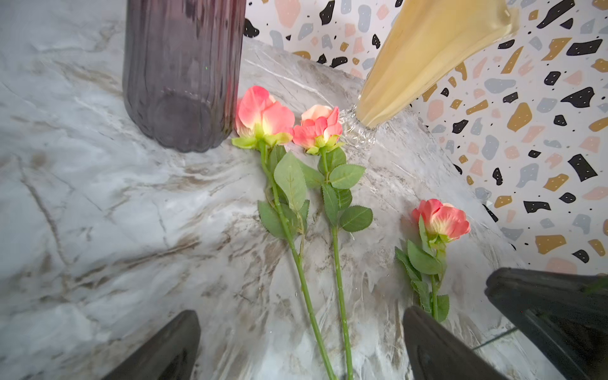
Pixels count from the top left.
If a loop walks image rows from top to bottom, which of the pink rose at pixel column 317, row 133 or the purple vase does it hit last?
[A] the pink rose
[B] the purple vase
A
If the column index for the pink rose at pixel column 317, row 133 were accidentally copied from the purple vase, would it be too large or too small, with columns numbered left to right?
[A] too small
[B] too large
A
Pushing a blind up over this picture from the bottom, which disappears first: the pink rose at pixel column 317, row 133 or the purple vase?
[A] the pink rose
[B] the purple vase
A
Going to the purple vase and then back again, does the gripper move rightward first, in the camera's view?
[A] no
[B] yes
A
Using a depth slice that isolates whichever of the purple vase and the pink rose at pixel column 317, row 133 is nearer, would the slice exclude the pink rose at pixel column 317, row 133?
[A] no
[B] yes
B
